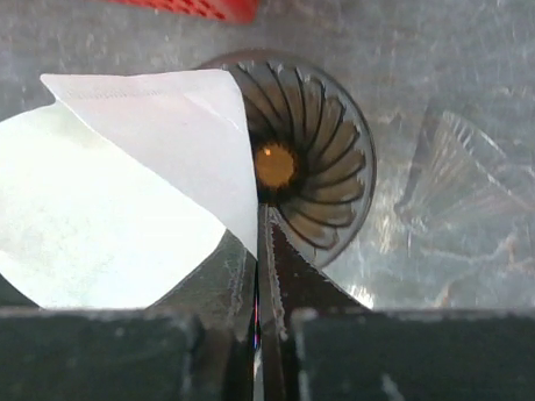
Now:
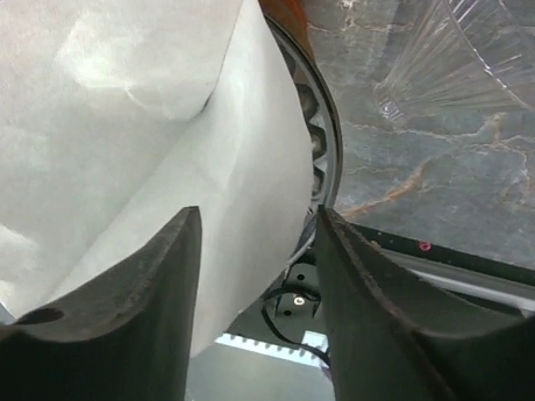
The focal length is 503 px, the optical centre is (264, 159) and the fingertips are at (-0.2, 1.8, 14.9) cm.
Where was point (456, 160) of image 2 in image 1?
[479, 281]
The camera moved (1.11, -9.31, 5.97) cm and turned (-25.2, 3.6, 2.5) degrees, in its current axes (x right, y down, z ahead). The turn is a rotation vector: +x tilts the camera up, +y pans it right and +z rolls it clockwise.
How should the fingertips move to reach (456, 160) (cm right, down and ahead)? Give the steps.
In image 1: (479, 281)
Lens distortion: small
Without the rotation = (479, 281) rotated by (25.2, -3.6, -2.5) degrees = (442, 47)
Disparity in y = 47 - 160 = -113 px
Pixels from centre = 47 - 159 = -112 px
Depth = (focal length × move down - pixels from centre × move ahead) / disparity = (503 × (-9.31) - (-112) × 5.97) / (-113) = (-4682.93 - (-668.64)) / (-113) = -4014.29 / (-113) = 35.5 cm
Right of the camera = (x - centre x) × depth / focal length = (456 - 264) × 35.5 / 503 = 13.6 cm
Down from the camera = (y - centre y) × depth / focal length = (160 - 159) × 35.5 / 503 = 0.1 cm
Offset = (right, down, depth) - fingertips = (13.6, 0.1, 35.5) - (-0.2, 1.8, 14.9) = (13.8, -1.7, 20.6) cm
Would closing now pinch that exact spot? no
